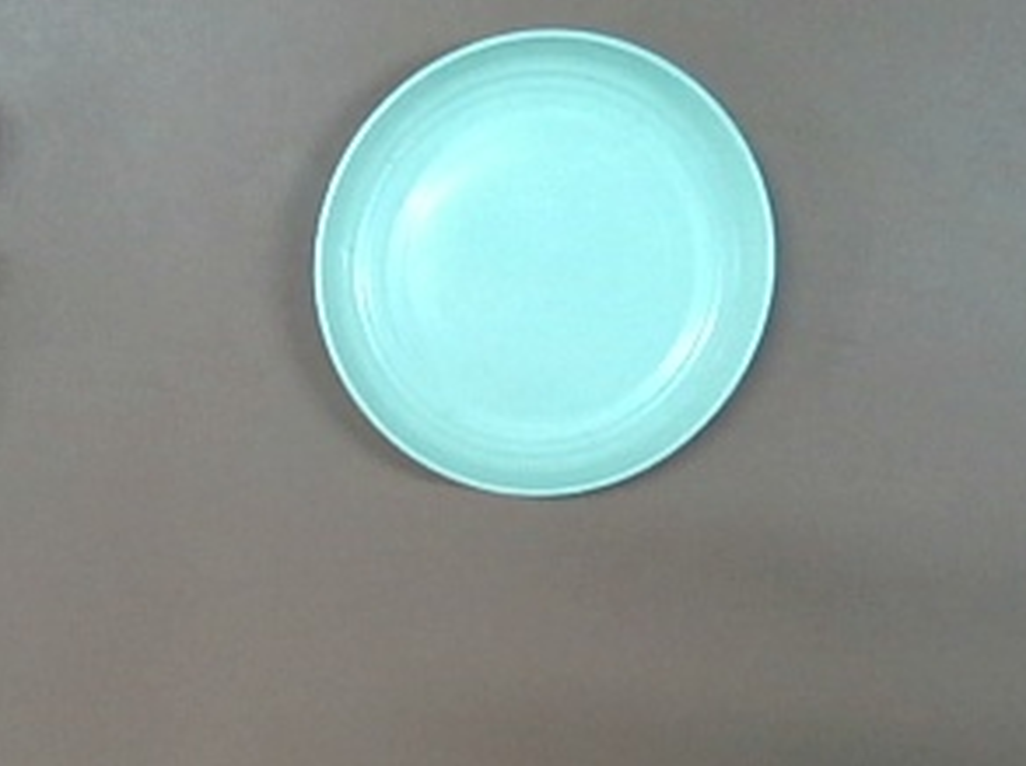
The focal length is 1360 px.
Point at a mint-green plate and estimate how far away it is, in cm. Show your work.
Pixel: (544, 239)
Opposite edges: (544, 33), (544, 494)
Span in pixels = 494 - 33 = 461 px
Physical span ≈ 19.8 cm
Distance from the camera = focal length * physical span / span in pixels = 1360 * 19.8 / 461 = 58.4 cm
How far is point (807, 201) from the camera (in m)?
0.599
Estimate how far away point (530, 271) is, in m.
0.610
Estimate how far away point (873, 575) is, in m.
0.634
